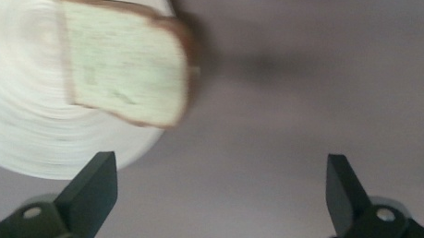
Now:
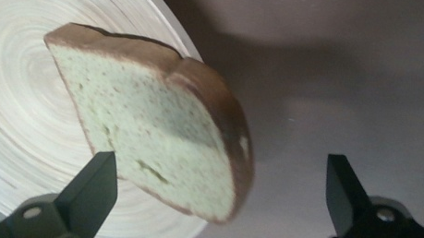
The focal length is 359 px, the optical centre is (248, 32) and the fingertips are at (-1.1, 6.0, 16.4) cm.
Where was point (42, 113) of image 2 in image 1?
[25, 60]
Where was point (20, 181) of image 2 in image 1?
out of view
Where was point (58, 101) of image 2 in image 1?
[44, 50]
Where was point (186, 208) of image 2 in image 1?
[144, 122]
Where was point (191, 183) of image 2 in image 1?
[155, 100]
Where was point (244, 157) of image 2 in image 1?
[196, 79]
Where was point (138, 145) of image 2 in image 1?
[116, 75]
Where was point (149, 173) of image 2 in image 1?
[119, 98]
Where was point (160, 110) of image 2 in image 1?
[144, 46]
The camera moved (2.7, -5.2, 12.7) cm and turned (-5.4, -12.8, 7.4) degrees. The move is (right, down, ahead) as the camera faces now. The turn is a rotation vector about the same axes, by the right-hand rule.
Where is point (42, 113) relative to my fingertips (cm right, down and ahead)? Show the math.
Same point in image 1: (25, 60)
Lens distortion: small
Corrected for the turn = (25, 60) rotated by (5.4, 12.8, -7.4) degrees = (127, 46)
Shift in x = 127 − 42 = 85 px
Pixels from centre = 127 − 248 = -121 px
Depth = (focal length × move right − pixels from centre × move ahead) ÷ shift = (359 × 2.7 − (-121) × 12.7) ÷ 85 = (969.3 − (-1536.7)) ÷ 85 = 2506 ÷ 85 = 29.5 cm
Right of the camera ≈ -17.1 cm
Down from the camera ≈ 6.8 cm
Offset = (right, down, depth) − fingertips = (-17.1, 6.8, 29.5) − (-1.1, 6.0, 16.4) = (-16.0, 0.8, 13.1) cm
Would closing now pinch that exact spot? no
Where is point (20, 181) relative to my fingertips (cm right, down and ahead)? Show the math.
Same point in image 1: out of view, so can't triangulate
Estimated depth ≈ 32.5 cm
Right of the camera ≈ -21.0 cm
Down from the camera ≈ 13.7 cm
Offset = (right, down, depth) − fingertips = (-21.0, 13.7, 32.5) − (-1.1, 6.0, 16.4) = (-19.9, 7.7, 16.1) cm
Would closing now pinch that exact spot? no
